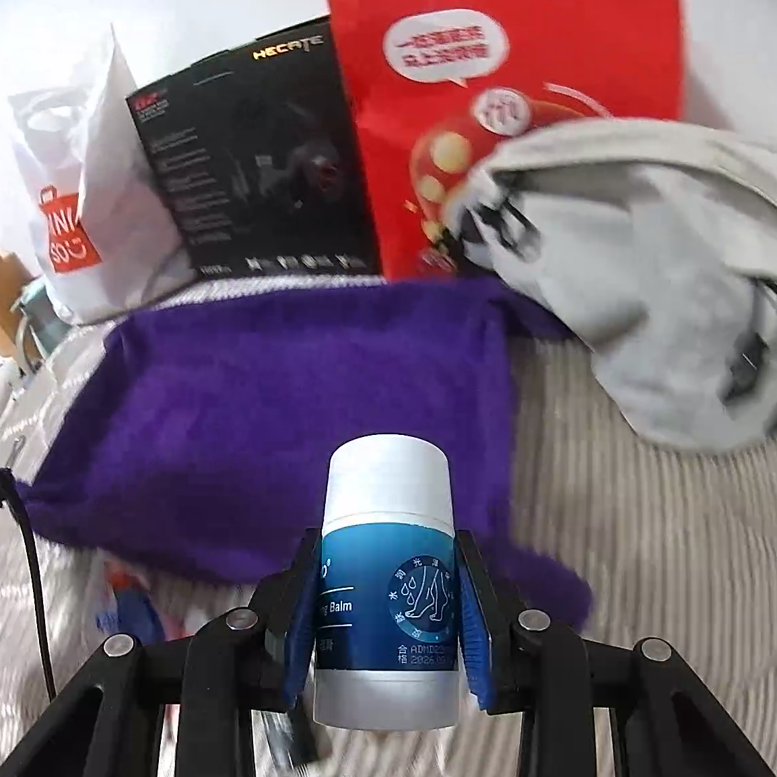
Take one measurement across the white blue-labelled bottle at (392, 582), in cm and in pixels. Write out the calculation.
Real span ~ 3.2 cm
Edges: (321, 580), (457, 584)
Apparent span = sqrt((457 - 321)**2 + (584 - 580)**2) = 136 px
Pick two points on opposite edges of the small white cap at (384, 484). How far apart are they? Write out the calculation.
Real span ~ 3.1 cm
Edges: (328, 484), (449, 485)
Apparent span = sqrt((449 - 328)**2 + (485 - 484)**2) = 121 px
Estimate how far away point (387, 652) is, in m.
0.079
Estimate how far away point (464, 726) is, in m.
0.152
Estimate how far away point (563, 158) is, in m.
0.147
